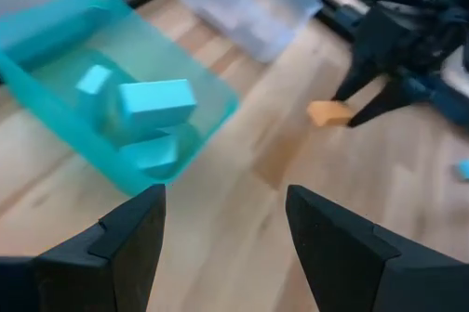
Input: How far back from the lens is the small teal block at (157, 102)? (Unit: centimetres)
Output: around 25.0 centimetres
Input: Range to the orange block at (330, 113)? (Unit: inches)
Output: around 13.2 inches
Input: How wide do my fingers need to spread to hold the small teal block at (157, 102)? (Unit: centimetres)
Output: around 3.9 centimetres
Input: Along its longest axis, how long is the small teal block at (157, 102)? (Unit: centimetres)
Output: around 6.3 centimetres
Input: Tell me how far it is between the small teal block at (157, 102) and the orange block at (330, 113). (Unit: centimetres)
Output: around 20.0 centimetres
